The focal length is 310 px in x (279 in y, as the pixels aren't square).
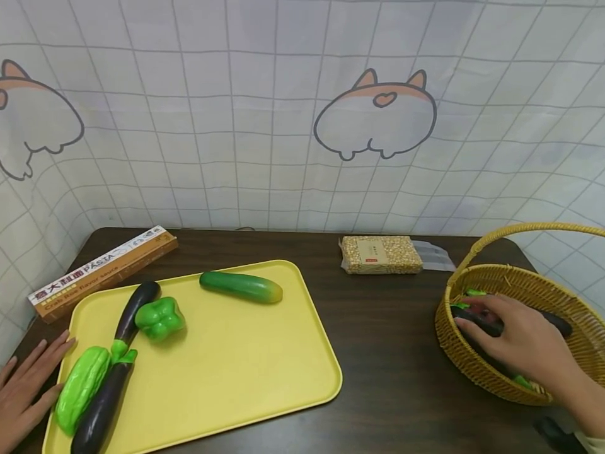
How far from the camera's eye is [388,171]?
25.49 inches

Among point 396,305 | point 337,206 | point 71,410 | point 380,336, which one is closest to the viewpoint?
point 71,410

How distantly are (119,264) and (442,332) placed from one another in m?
0.630

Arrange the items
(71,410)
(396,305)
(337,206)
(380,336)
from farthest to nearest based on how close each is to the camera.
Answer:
(337,206) > (396,305) > (380,336) > (71,410)

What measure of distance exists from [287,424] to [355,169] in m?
0.498

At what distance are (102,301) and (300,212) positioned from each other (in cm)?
45.0

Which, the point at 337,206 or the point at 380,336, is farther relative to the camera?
the point at 337,206

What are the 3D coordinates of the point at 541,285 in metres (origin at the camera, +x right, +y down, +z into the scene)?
(0.438, 0.120, 0.609)

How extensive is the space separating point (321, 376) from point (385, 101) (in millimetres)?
500

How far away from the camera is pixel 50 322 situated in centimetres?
53.6

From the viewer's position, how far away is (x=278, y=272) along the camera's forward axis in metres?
0.632

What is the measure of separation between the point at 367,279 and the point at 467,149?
340 millimetres

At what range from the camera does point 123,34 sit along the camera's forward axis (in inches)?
16.77

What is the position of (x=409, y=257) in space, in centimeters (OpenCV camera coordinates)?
(22.4, 7.2, 67.9)

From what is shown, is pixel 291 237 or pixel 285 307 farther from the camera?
pixel 291 237

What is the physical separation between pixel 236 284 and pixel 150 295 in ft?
0.530

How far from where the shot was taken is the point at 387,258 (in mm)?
669

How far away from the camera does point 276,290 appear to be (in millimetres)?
596

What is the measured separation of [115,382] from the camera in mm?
455

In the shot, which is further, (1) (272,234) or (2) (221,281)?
(1) (272,234)

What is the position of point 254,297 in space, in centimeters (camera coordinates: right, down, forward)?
(-9.2, 15.0, 59.4)

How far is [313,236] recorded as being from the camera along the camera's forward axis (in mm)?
777

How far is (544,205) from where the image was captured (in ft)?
2.317
